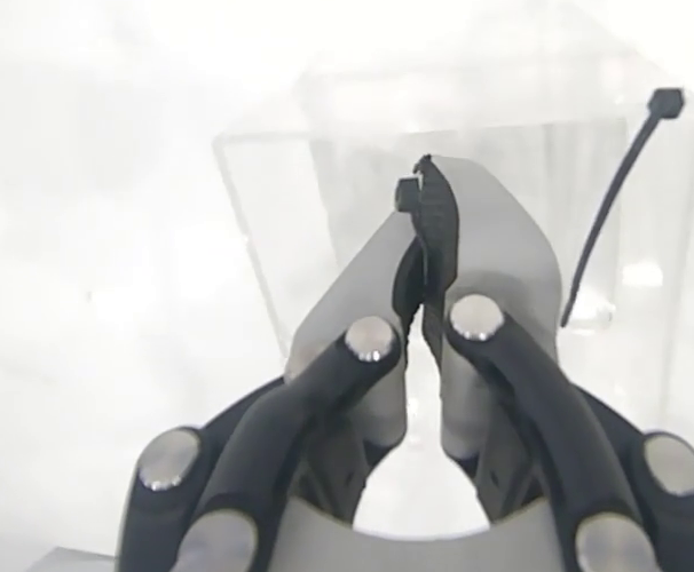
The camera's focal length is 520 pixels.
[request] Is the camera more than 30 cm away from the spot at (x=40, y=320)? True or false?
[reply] false
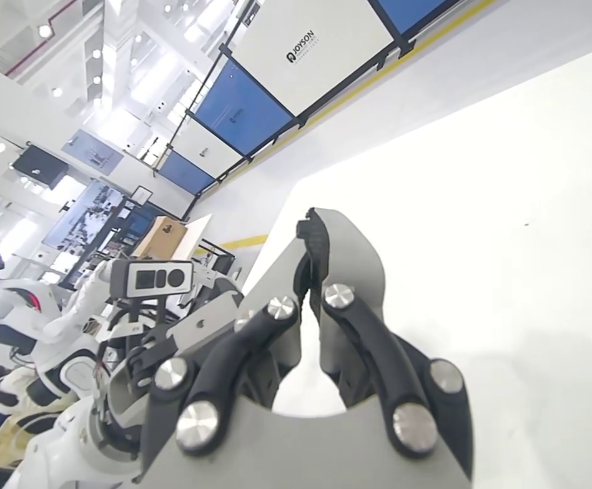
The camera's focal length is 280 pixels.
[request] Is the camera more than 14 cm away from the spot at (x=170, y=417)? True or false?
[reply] false
